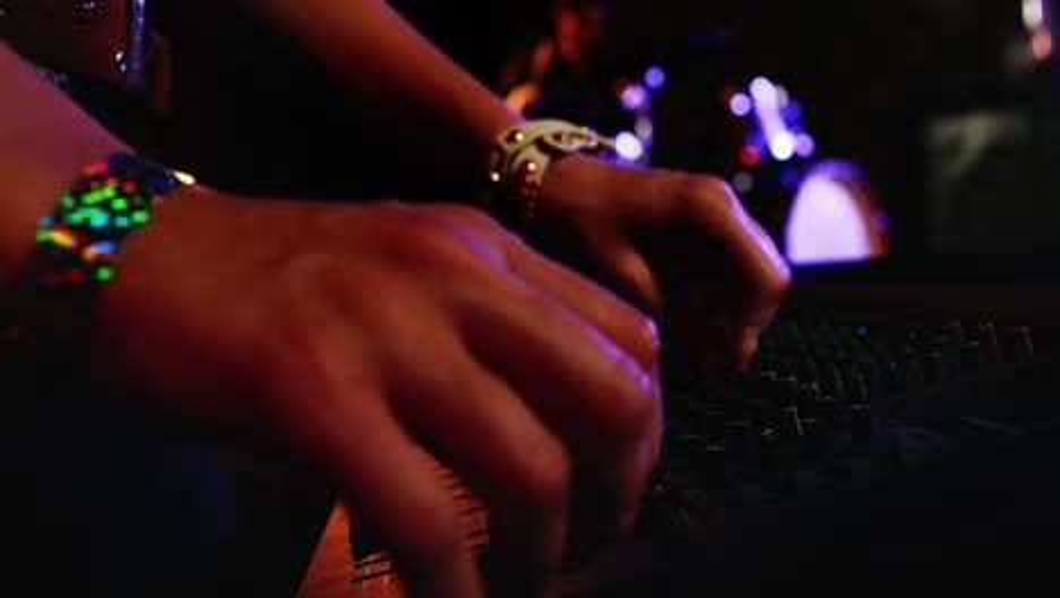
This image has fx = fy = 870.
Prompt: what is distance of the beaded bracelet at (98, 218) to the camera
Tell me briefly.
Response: Depth: 31.3 centimeters.

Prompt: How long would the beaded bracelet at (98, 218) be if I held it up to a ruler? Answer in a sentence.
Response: It's 6.0 centimeters long.

